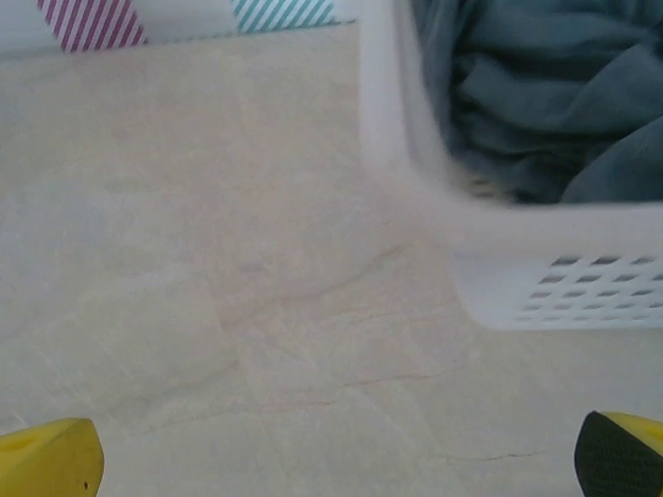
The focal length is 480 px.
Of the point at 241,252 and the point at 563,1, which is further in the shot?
the point at 241,252

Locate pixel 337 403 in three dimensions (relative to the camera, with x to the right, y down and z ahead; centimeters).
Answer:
(0.2, 6.2, 19.1)

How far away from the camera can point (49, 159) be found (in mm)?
330

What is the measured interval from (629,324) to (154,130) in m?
0.305

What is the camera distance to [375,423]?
0.185 metres

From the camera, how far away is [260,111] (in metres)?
0.333

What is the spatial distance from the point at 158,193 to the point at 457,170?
17.6 cm

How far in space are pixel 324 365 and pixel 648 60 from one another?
0.177 metres

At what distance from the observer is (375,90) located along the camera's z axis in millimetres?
141

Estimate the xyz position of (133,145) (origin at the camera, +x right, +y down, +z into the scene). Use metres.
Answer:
(-0.134, -0.070, 0.327)

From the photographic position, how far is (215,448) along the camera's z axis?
0.186 meters

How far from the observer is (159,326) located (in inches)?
8.94

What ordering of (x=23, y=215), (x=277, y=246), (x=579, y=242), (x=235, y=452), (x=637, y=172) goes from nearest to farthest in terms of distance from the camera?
(x=579, y=242), (x=637, y=172), (x=235, y=452), (x=277, y=246), (x=23, y=215)

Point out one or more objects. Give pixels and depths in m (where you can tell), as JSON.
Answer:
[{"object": "white mesh basket", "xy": [581, 286]}, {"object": "dark grey t-shirt", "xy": [557, 76], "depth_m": 0.204}]

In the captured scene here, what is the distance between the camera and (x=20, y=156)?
1.105 ft

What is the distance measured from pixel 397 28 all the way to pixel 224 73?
23.9 cm

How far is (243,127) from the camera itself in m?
0.324

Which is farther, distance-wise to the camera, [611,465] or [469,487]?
[469,487]
